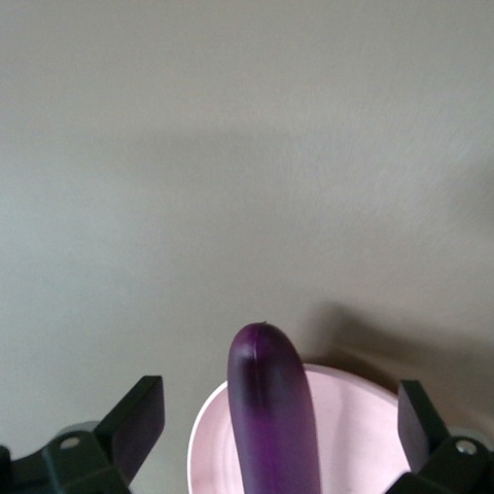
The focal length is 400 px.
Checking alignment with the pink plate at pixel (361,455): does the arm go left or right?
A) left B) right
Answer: B)
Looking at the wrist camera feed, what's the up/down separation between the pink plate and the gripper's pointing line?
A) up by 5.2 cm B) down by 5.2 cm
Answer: B)
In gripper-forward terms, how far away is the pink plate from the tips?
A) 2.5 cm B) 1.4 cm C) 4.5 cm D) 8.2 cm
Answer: C)
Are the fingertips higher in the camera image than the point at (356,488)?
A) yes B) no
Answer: A)
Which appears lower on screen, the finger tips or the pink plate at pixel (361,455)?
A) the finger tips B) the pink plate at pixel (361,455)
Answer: B)
